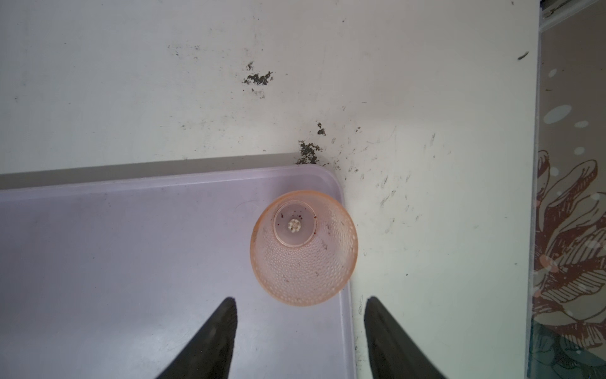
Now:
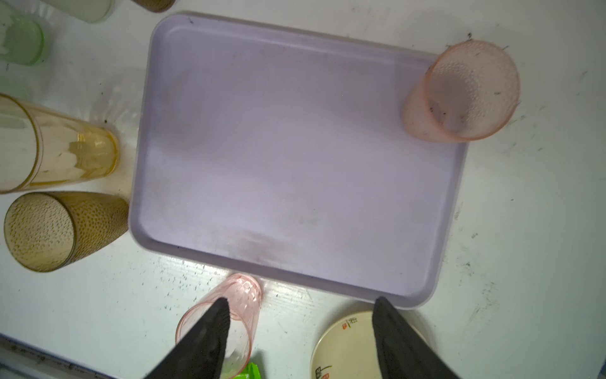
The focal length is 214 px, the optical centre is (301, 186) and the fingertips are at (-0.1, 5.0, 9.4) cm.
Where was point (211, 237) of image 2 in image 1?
out of view
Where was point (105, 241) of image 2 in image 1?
out of view
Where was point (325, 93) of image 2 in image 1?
[174, 232]
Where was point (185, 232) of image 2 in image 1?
out of view
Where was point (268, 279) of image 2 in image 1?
out of view
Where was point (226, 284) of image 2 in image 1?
out of view
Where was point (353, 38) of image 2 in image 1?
[191, 159]
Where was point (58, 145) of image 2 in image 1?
out of view
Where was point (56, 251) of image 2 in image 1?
out of view
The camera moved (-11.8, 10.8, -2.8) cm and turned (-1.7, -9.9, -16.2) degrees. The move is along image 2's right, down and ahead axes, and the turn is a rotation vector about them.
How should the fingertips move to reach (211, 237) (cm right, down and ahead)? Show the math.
In image 1: out of view, so can't triangulate
Depth ≈ 27.1 cm
Right of the camera ≈ -11.5 cm
Down from the camera ≈ 6.1 cm
Offset = (right, down, depth) - fingertips = (-11.5, 6.1, 27.1) - (-0.1, 5.0, 9.4) = (-11.4, 1.1, 17.7) cm
If I closed now, would that point be between the fingertips? no
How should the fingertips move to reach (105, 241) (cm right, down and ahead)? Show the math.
In image 1: out of view, so can't triangulate
Depth ≈ 23.8 cm
Right of the camera ≈ -22.1 cm
Down from the camera ≈ 5.8 cm
Offset = (right, down, depth) - fingertips = (-22.1, 5.8, 23.8) - (-0.1, 5.0, 9.4) = (-22.0, 0.8, 14.4) cm
If I closed now, would that point be between the fingertips? no
